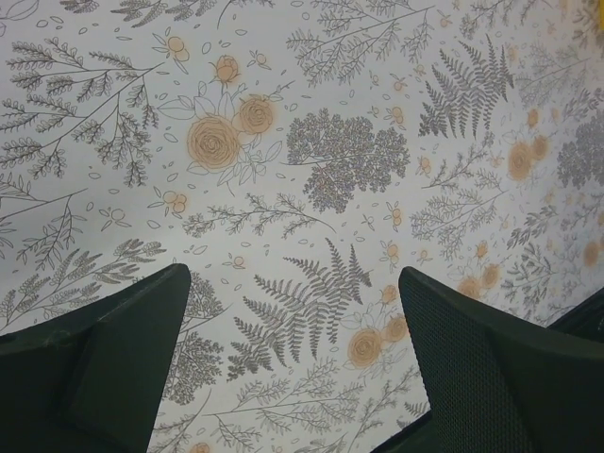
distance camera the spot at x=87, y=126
23.9cm.

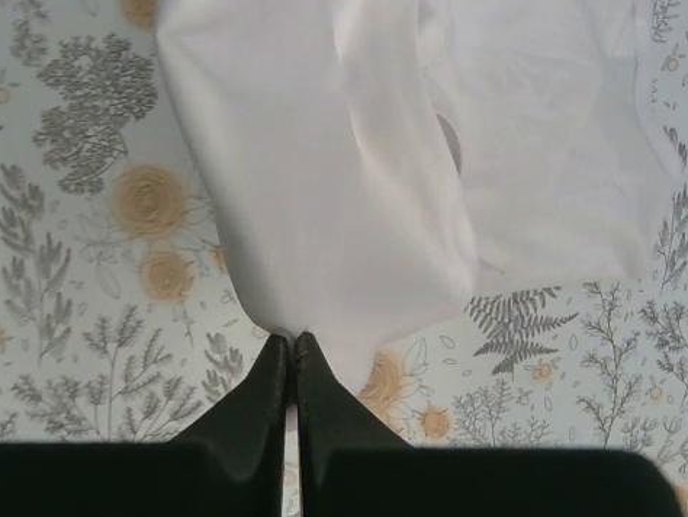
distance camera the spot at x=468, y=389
37.9cm.

